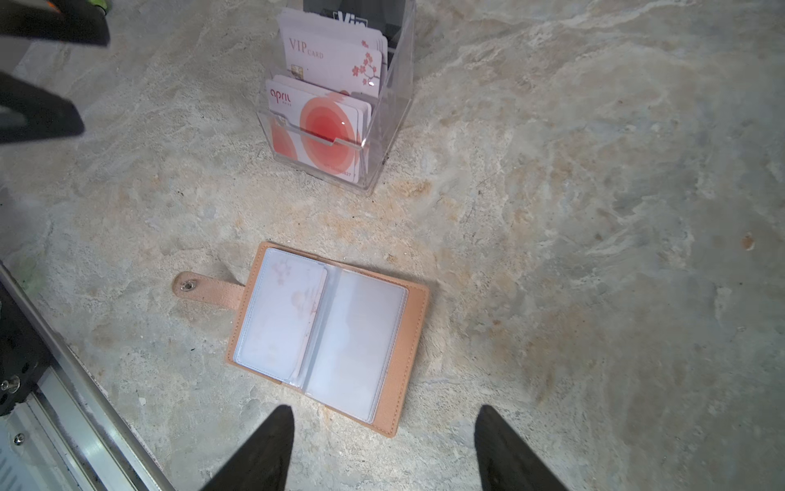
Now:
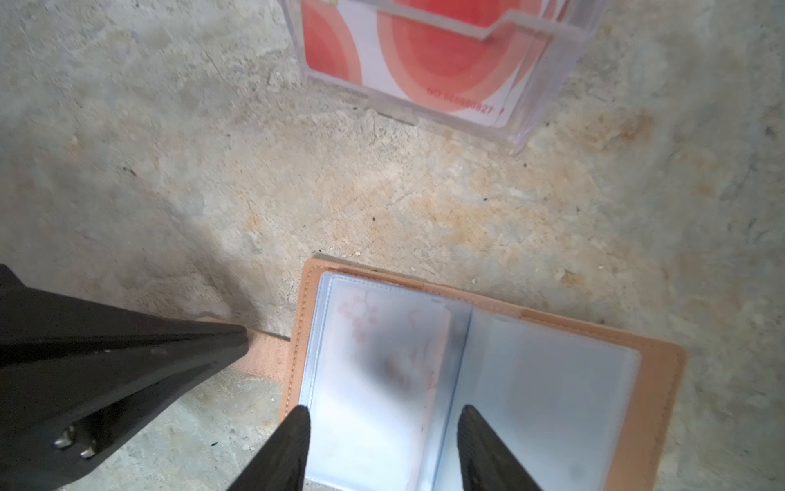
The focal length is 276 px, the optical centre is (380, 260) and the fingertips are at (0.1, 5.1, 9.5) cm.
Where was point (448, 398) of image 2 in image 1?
[321, 319]
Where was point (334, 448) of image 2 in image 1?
[258, 346]
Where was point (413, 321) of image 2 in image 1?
[308, 274]
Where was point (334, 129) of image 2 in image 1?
[285, 179]
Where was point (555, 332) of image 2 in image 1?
[372, 280]
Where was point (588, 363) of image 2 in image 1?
[386, 296]
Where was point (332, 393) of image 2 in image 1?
[262, 314]
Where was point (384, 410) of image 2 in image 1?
[288, 324]
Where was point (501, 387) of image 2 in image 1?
[345, 309]
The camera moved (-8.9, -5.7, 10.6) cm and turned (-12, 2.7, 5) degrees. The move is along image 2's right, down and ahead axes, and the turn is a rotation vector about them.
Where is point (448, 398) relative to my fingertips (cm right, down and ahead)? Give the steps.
Match in image 1: (321, 319)
Lens distortion: small
Corrected for the turn = (321, 319) rotated by (12, -2.7, -5) degrees = (312, 266)
Disparity in x = 312 − 448 = -136 px
Pixels from centre = 312 − 380 = -68 px
Depth = (focal length × move right − pixels from centre × move ahead) / disparity = (276 × (-8.9) − (-68) × 10.6) / (-136) = (-2456.4 − (-720.8)) / (-136) = -1735.6 / (-136) = 12.8 cm
Right of the camera ≈ 3.1 cm
Down from the camera ≈ 5.9 cm
Offset = (right, down, depth) − fingertips = (3.1, 5.9, 12.8) − (0.1, 5.1, 9.5) = (3.0, 0.8, 3.3) cm
Between the fingers? no
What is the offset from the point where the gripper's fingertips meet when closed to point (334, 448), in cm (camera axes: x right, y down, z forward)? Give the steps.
Match in image 1: (258, 346)
Lens distortion: small
Corrected for the turn = (258, 346) rotated by (12, -2.7, -5) degrees = (253, 297)
Disparity in y = 297 − 448 = -151 px
Pixels from centre = 297 − 260 = 37 px
Depth = (focal length × move down − pixels from centre × move ahead) / disparity = (276 × (-5.7) − 37 × 10.6) / (-151) = (-1573.2 − 392.2) / (-151) = -1965.4 / (-151) = 13.0 cm
Right of the camera ≈ -2.2 cm
Down from the camera ≈ 8.2 cm
Offset = (right, down, depth) − fingertips = (-2.2, 8.2, 13.0) − (0.1, 5.1, 9.5) = (-2.3, 3.1, 3.5) cm
Between the fingers? no
